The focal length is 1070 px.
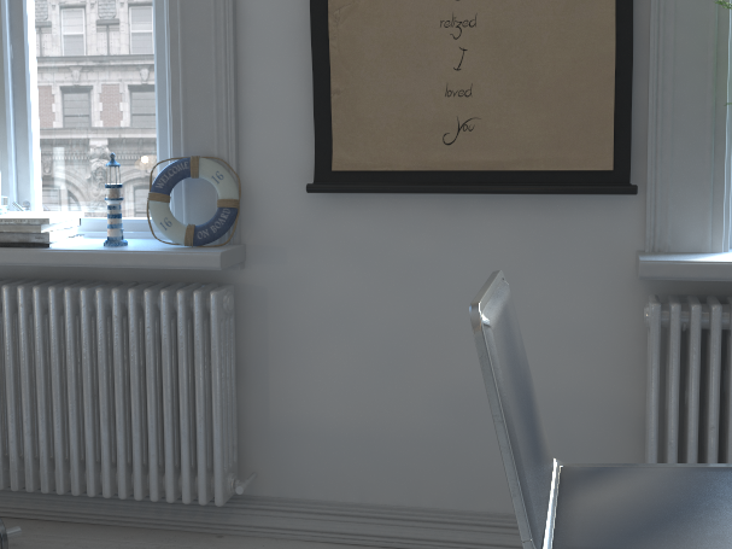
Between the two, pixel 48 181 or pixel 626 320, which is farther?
pixel 48 181

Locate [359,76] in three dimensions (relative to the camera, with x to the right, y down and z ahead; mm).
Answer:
(-15, -478, 2569)

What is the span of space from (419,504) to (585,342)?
59cm

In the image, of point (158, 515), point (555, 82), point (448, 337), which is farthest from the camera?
point (158, 515)

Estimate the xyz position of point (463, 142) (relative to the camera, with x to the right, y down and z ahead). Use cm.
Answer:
(23, -31, 254)

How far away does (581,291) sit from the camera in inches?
101

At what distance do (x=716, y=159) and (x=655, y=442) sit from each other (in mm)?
657

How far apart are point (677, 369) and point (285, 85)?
1154 mm

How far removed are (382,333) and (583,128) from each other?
0.70 m

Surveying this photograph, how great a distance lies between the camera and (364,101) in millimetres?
2579

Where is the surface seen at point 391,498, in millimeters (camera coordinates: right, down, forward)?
(64, 570, 2738)

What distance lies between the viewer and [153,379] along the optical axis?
2.68 meters

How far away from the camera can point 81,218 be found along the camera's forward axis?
293 centimetres

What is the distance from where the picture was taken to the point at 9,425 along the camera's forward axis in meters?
2.78

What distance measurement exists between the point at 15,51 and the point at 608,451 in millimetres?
1882

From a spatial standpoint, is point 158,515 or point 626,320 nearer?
point 626,320

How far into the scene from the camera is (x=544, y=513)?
1.65 m

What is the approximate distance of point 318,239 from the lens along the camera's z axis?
8.81ft

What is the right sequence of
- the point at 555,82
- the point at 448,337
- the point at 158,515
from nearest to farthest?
the point at 555,82 → the point at 448,337 → the point at 158,515

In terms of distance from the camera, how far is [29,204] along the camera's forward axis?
2.95 m

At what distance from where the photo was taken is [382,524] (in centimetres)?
272

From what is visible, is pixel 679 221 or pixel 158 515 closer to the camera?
pixel 679 221

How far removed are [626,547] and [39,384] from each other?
171 cm
